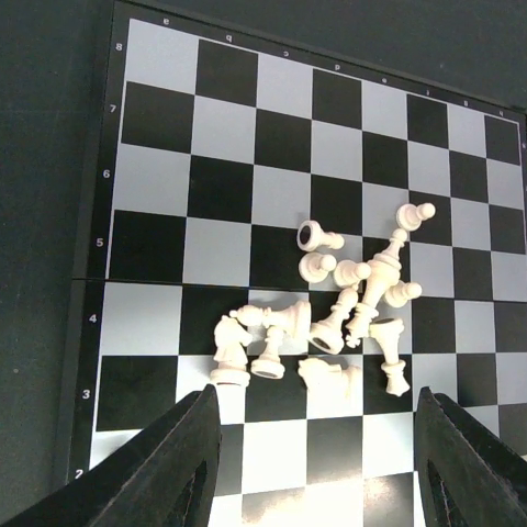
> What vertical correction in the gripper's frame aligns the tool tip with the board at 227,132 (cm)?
It's 3.8 cm up.
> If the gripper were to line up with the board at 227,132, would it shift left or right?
My answer: left.
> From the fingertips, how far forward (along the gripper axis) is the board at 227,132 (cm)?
Roughly 15.4 cm.
